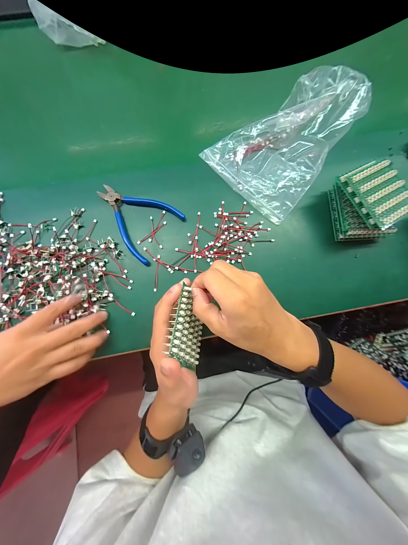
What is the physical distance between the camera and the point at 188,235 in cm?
30.5

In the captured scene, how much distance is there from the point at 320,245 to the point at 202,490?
38.0cm

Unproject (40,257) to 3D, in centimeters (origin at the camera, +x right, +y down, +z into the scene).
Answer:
(-25.4, -2.3, 28.8)

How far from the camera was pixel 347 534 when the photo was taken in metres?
0.183

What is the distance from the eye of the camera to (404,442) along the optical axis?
0.198 metres

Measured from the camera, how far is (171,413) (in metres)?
0.229

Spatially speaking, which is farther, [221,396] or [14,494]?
[14,494]

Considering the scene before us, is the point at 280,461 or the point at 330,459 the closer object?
the point at 330,459

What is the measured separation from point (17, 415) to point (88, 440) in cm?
66.3

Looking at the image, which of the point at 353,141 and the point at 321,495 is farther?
the point at 353,141

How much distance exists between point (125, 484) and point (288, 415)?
0.923ft

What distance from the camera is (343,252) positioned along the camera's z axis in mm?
312

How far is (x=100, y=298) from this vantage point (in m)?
0.288

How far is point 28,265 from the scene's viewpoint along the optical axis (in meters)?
0.290

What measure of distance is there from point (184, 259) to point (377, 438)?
32.4 cm

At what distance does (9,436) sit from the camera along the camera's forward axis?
0.451 meters

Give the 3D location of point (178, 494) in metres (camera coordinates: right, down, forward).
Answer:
(-0.029, 0.251, 0.210)

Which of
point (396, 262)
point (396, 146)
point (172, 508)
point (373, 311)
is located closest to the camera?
point (172, 508)

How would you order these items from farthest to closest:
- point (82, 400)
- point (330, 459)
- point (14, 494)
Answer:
point (14, 494) > point (82, 400) > point (330, 459)

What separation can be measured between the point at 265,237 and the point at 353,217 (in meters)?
0.129

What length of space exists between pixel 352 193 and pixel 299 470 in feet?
1.299

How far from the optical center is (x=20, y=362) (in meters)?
0.208

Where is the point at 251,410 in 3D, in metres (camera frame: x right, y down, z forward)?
(0.089, 0.260, 0.349)
